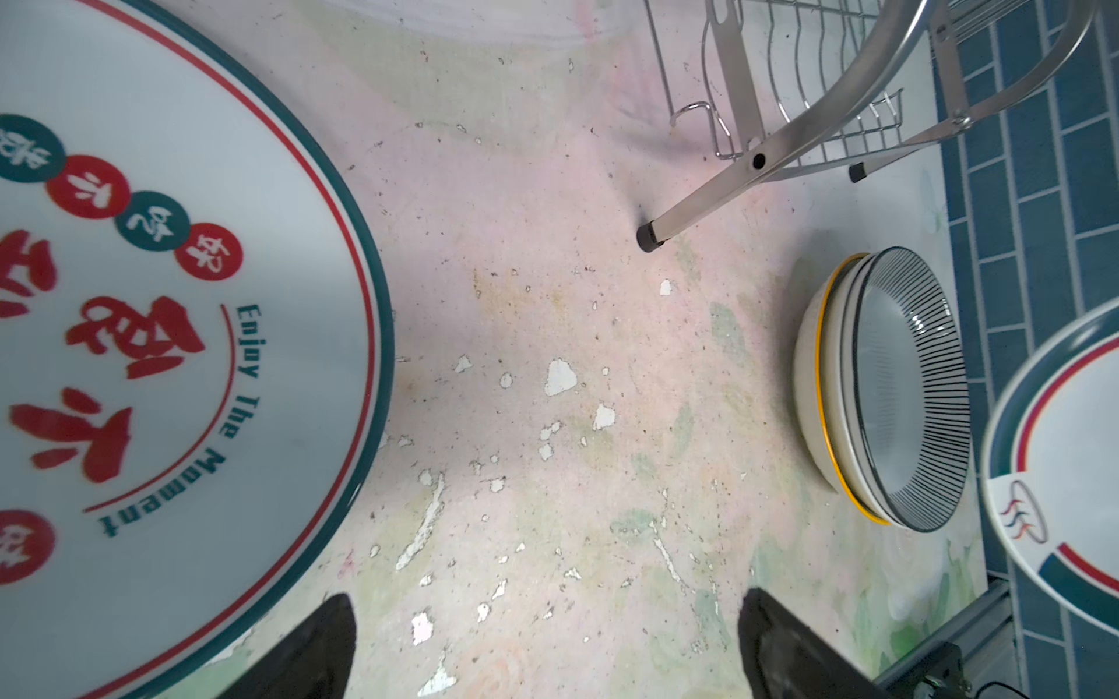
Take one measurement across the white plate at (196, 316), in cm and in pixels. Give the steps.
Physical size ≈ 19.6 cm
Opposite edges: (196, 34), (196, 667)
Size in pixels = 667 - 34 = 633 px
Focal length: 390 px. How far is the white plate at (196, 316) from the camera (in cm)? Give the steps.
Distance from the camera = focal length * physical size / size in pixels = 390 * 19.6 / 633 = 12.1 cm
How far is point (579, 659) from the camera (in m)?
0.203
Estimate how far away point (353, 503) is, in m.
0.158
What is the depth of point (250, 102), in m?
0.142
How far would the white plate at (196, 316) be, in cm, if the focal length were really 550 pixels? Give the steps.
Distance from the camera = focal length * physical size / size in pixels = 550 * 19.6 / 633 = 17.0 cm
